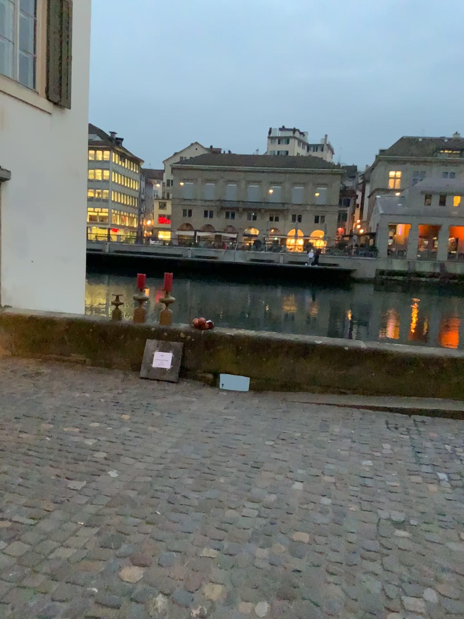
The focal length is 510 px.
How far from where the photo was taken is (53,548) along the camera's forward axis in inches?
91.6

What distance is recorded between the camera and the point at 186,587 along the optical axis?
2.08 metres

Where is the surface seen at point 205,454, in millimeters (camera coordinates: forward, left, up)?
(3586, 180, -1064)

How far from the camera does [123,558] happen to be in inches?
88.7

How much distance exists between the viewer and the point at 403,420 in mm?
4863

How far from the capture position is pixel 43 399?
467 cm

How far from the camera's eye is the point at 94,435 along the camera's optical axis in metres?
3.84

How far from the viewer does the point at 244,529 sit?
258 cm

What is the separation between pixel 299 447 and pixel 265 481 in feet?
2.37

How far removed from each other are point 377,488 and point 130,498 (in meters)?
1.50

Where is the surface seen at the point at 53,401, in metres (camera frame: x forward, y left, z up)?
(4.61, 1.60, -0.89)

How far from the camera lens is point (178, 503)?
283cm

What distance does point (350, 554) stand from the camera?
7.91ft

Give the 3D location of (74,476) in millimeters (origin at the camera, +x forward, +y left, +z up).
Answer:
(3123, 953, -1059)

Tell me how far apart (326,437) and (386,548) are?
1.64 meters
